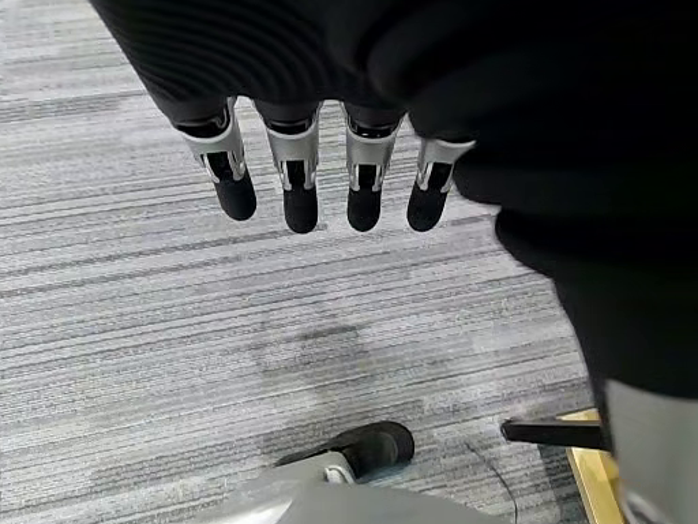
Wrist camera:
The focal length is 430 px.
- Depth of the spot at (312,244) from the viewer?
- approx. 25.9 inches
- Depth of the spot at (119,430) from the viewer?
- approx. 20.4 inches
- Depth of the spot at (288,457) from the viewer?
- approx. 21.1 inches
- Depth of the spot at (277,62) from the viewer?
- approx. 3.7 inches
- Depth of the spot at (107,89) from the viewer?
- approx. 27.8 inches
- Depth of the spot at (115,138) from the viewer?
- approx. 26.6 inches
